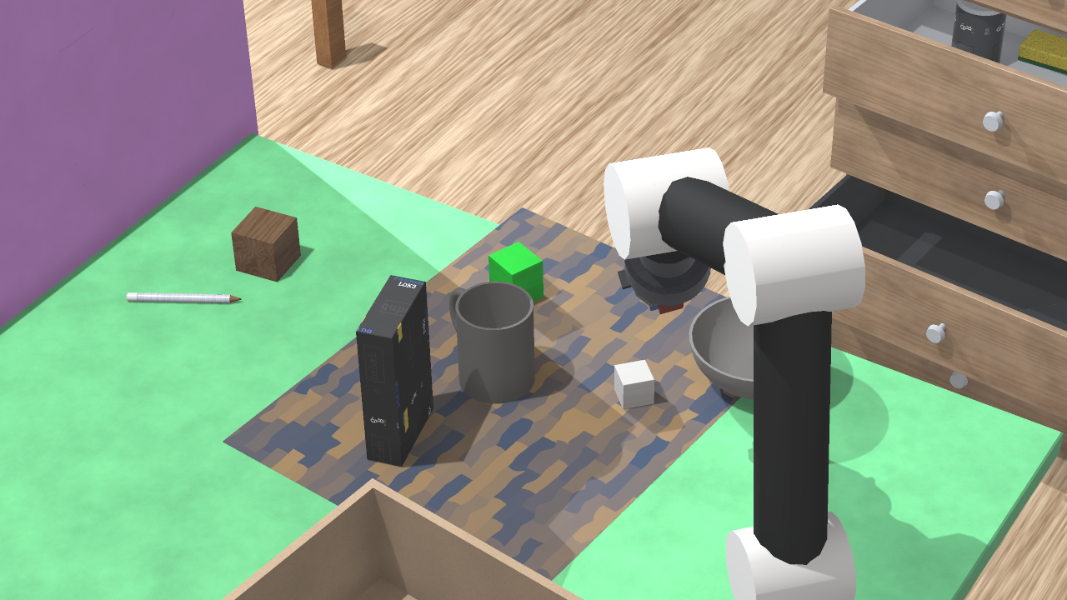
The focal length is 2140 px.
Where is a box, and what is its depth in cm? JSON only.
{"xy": [395, 370], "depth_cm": 206.4}
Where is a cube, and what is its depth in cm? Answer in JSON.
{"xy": [633, 384], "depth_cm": 218.6}
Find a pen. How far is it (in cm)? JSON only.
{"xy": [181, 297], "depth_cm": 234.8}
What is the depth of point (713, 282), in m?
3.603
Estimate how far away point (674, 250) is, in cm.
175.4
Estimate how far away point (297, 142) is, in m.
3.948
